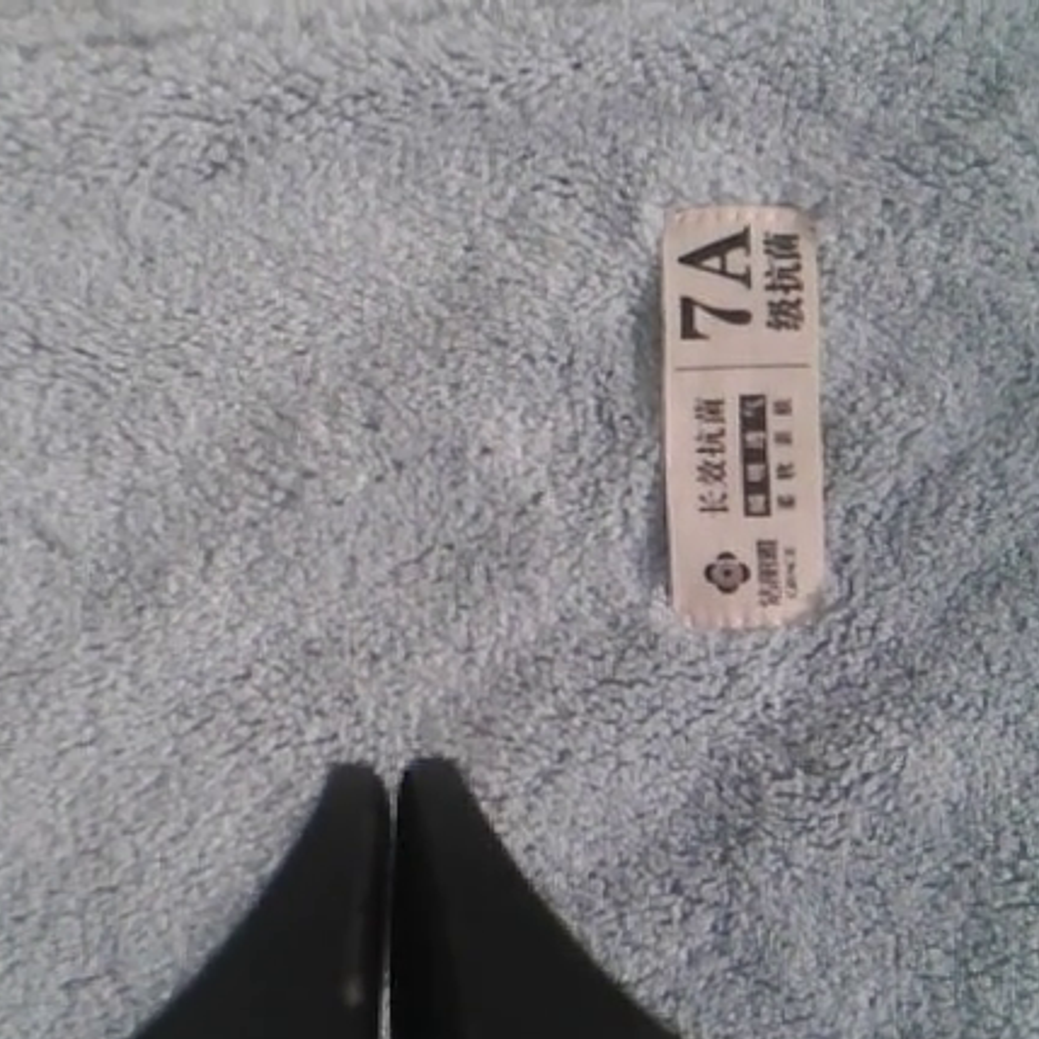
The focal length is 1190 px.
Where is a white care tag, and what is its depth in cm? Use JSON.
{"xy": [739, 277], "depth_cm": 16.6}
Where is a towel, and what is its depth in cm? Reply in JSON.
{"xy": [144, 388], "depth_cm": 17.4}
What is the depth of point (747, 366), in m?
0.165
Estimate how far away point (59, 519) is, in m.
0.174
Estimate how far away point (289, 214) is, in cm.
17.3
